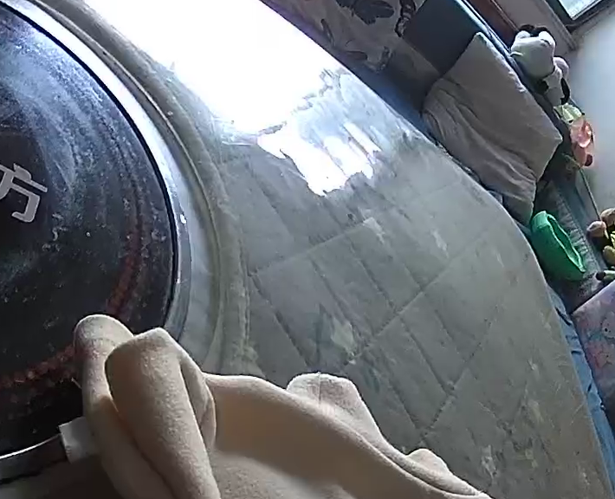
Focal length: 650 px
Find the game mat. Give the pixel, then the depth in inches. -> not in frame
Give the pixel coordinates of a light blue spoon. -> not in the image
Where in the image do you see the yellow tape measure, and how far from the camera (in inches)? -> no yellow tape measure in this image
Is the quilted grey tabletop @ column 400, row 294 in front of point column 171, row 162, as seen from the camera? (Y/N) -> N
